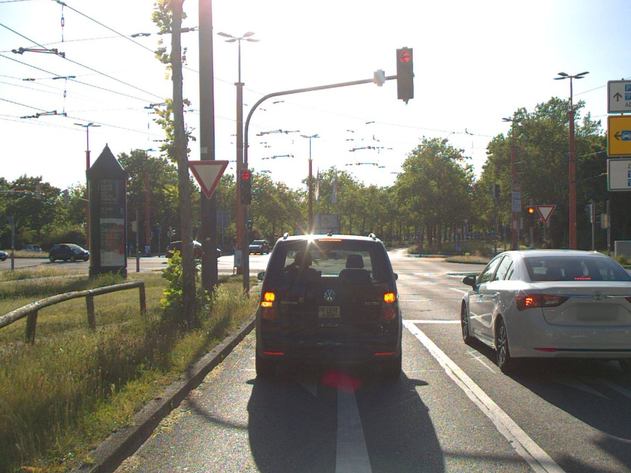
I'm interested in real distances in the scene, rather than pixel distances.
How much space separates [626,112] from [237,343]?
16.7 meters

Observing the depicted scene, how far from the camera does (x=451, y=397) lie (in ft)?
24.3

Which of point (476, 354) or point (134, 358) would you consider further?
point (476, 354)

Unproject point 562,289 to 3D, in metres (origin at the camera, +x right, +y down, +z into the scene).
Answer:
(2.79, 0.56, 8.08)

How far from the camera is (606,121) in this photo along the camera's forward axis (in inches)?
875

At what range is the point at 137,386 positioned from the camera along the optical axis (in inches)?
273

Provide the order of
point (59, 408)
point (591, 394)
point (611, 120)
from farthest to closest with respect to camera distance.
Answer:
point (611, 120)
point (591, 394)
point (59, 408)

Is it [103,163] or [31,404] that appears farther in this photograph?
[103,163]

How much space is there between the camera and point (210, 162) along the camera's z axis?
47.7ft

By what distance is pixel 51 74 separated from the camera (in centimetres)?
2136

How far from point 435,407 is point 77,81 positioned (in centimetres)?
1869

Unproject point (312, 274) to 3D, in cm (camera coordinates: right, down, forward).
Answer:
(-5, 48, 967)

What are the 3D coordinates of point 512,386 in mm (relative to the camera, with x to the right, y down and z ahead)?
(2175, 1577, 7938)

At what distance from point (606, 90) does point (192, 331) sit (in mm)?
16459

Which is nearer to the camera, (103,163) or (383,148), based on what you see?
(103,163)

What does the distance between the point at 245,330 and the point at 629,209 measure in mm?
64443

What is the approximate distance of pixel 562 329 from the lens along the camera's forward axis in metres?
8.02

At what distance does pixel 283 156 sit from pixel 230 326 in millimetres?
21519

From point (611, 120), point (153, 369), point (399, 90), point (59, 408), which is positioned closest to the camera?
point (59, 408)

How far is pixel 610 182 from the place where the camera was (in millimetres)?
22269

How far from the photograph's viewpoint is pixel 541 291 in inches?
324

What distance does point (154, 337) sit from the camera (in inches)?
374

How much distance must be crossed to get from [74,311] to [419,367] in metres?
9.52
